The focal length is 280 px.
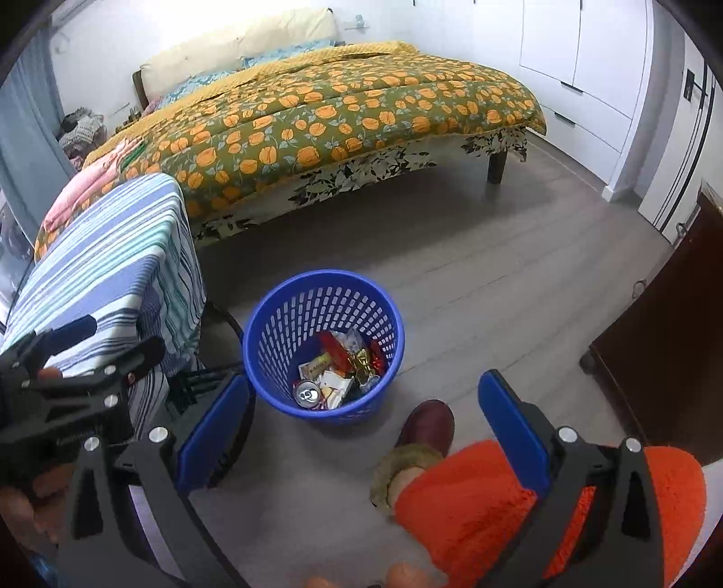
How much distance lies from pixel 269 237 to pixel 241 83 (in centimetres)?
77.7

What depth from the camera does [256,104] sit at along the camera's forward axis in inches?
21.02

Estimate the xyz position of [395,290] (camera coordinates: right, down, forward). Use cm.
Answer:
(9.4, -2.5, 75.2)

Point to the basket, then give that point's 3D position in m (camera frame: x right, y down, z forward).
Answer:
(322, 282), at (-0.068, -0.029, 0.496)

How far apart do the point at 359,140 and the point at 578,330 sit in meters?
0.788

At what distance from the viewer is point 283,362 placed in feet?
1.778

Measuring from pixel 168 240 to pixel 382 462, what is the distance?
19.23 inches

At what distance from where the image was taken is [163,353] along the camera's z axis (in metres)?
0.136

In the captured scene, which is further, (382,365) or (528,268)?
(528,268)

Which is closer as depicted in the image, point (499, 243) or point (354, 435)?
point (354, 435)

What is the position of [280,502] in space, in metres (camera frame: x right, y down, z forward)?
(-0.177, 0.444, 0.470)

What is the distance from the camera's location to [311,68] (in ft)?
2.756

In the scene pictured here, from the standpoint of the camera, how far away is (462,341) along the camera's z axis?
2.142 feet

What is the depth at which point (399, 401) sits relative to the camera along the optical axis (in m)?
0.586

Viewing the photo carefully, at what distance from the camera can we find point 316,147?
54.4 cm

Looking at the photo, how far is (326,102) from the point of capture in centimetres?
54.8

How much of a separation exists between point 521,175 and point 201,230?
1.339m

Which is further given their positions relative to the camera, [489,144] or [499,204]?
[499,204]

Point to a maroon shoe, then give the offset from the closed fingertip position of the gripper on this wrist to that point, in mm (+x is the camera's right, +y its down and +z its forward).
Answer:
[426,427], offset (127, 214, 362)
